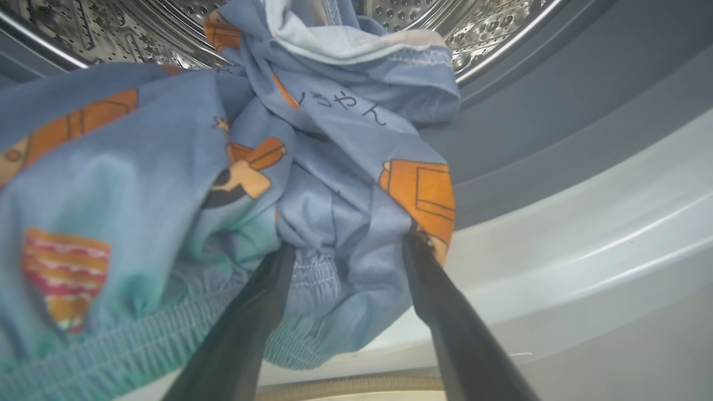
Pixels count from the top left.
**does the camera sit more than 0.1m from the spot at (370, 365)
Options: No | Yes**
Yes

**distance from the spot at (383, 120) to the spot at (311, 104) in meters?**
0.03m

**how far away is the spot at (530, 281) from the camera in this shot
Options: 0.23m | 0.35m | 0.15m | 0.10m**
0.15m

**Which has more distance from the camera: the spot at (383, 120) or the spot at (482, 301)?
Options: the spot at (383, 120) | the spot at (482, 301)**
the spot at (482, 301)

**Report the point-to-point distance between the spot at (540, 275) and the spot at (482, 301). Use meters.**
0.03m

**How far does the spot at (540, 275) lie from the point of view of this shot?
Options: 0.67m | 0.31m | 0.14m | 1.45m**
0.14m

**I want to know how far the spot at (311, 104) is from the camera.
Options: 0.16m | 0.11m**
0.11m

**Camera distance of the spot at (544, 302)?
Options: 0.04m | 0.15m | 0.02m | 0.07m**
0.15m

